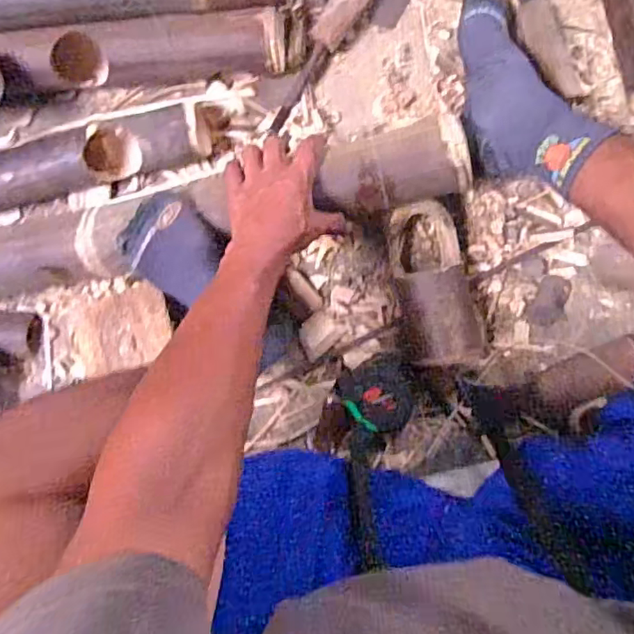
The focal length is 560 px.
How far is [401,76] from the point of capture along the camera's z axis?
661 mm

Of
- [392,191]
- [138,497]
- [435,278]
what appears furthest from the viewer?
[435,278]

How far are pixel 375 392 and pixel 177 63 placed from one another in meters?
0.466

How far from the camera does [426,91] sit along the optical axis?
0.658m

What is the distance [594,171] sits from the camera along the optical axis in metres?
0.511

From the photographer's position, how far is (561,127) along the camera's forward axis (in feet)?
1.728

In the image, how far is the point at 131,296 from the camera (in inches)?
26.55

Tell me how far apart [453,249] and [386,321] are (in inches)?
4.75

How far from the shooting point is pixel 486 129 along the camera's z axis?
57.2cm

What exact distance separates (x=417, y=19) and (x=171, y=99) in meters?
0.327

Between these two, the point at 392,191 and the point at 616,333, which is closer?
the point at 392,191

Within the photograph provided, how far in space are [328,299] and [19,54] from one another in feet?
1.530

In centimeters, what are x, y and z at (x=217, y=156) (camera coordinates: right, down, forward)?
(-12.3, -20.2, 68.0)

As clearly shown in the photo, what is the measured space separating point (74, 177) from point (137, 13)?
206 millimetres

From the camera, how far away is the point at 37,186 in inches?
25.57

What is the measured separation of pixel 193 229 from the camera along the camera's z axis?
0.592 meters

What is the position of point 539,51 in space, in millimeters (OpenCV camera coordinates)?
(259, -310, 616)

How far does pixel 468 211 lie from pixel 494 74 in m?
0.165

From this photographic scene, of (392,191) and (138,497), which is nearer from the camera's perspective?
(138,497)

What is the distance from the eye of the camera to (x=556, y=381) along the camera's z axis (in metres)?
0.663

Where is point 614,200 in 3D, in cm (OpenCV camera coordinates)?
(27.6, -11.0, 50.6)

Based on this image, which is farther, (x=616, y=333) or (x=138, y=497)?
(x=616, y=333)

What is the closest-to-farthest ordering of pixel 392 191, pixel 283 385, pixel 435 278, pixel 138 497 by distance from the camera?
pixel 138 497
pixel 392 191
pixel 435 278
pixel 283 385
